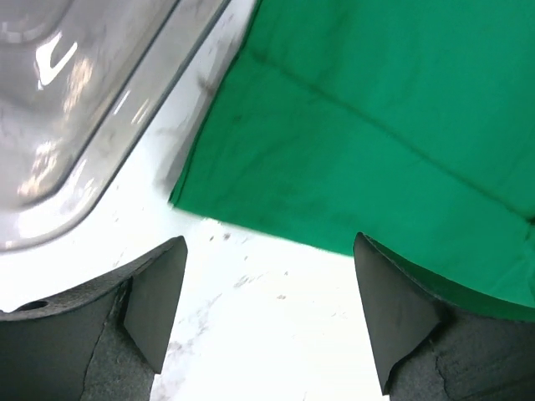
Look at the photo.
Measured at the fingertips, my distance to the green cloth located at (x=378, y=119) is 170mm.
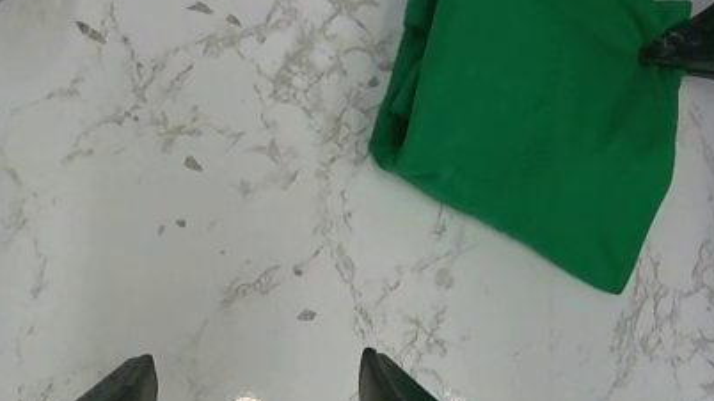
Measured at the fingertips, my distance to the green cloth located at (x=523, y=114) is 347mm.
